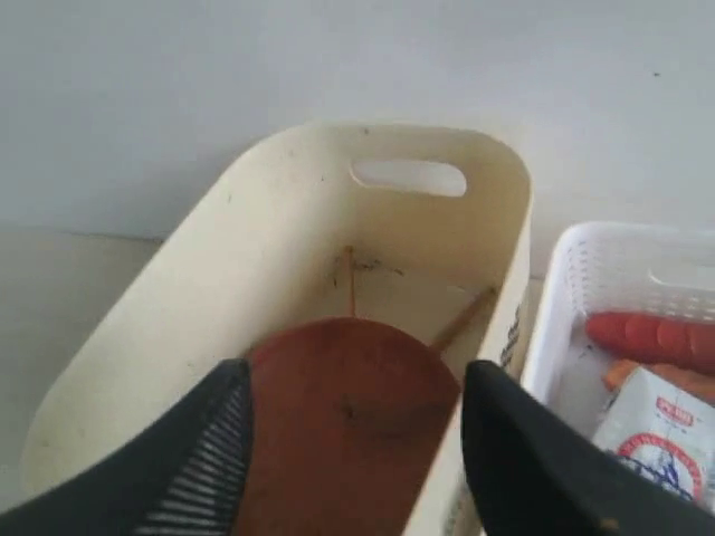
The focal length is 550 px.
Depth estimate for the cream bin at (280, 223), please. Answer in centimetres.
35.3 cm

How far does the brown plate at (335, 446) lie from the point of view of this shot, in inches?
12.0 in

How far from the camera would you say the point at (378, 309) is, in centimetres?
39.6 cm

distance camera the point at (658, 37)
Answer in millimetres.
221 mm

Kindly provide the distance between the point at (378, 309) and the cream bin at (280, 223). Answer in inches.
3.8 in

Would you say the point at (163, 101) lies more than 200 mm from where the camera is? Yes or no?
yes

